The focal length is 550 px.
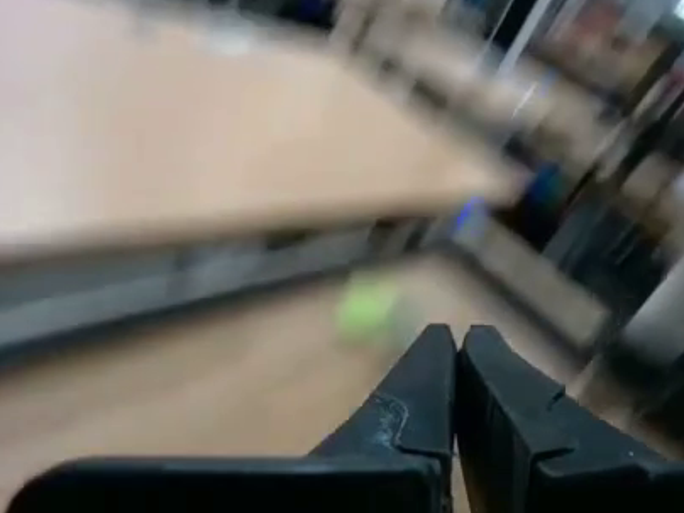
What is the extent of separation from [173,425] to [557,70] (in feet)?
9.971

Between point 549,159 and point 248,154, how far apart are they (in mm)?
1550

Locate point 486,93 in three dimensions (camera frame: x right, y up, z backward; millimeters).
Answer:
(627, 703, -2314)

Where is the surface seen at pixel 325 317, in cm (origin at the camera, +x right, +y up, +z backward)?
(-1.5, -6.3, -57.5)

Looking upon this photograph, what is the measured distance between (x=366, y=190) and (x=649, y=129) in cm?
194.5

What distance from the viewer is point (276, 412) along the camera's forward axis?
0.451 m

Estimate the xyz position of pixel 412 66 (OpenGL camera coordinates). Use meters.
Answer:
(0.279, 0.748, -2.143)

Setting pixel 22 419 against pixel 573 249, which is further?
pixel 573 249

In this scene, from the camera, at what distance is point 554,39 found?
289.7cm

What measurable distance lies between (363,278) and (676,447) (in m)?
0.420

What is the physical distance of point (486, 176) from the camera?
1306mm

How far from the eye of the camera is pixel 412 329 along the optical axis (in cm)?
61.7

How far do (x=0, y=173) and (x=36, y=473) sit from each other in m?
0.354

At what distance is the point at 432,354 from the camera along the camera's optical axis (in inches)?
3.43

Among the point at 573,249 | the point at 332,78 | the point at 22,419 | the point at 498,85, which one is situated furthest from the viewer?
the point at 498,85

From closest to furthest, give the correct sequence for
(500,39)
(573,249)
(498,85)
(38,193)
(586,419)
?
1. (586,419)
2. (38,193)
3. (573,249)
4. (498,85)
5. (500,39)

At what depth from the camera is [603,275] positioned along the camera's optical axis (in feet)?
9.526

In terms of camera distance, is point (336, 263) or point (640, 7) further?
point (640, 7)

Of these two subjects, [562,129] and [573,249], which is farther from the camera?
[562,129]

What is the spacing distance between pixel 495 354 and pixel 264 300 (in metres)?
0.474

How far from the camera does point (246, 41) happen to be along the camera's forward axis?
4.498ft

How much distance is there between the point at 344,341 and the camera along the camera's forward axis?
55.6 cm

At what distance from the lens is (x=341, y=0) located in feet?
9.580
